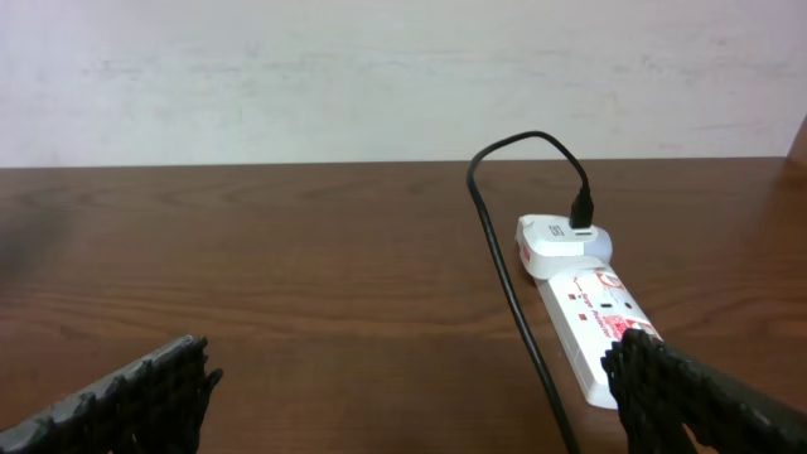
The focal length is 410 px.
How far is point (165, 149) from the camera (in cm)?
60.1
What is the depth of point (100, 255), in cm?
43.8
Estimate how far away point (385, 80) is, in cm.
55.0
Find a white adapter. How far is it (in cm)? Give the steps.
Pixel: (593, 308)
Edges: (553, 319), (623, 287)
Apparent span = sqrt((623 - 553)^2 + (319 - 287)^2) = 77 px
Actual span: about 6.3 cm
Distance from the camera = focal length * actual span / apparent span = 410 * 6.3 / 77 = 33.5 cm
